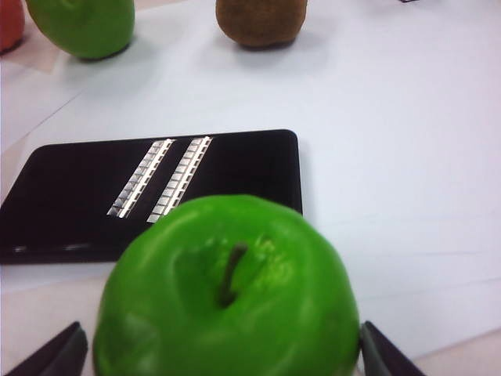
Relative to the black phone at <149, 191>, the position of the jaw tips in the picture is lower.
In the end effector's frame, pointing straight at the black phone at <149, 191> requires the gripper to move down.
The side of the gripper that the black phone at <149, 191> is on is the left.
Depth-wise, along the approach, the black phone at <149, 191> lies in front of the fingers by 10.0 cm.
